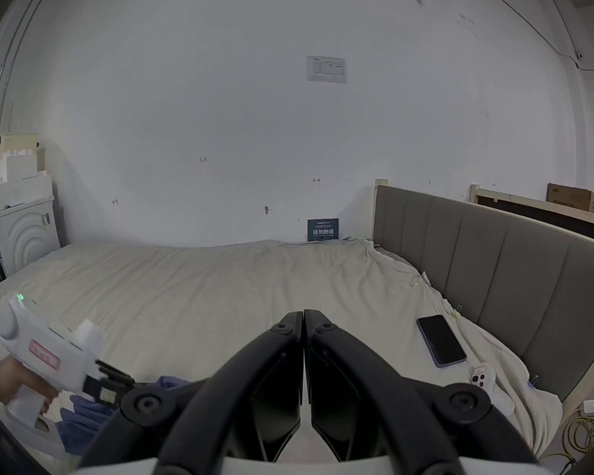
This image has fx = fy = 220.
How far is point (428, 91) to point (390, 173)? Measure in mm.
628 mm
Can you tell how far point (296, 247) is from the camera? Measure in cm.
109.0 cm
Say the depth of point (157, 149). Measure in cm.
101.8 cm
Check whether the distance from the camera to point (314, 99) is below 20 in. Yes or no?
no
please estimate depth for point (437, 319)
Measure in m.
0.484 m
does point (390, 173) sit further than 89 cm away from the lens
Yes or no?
yes
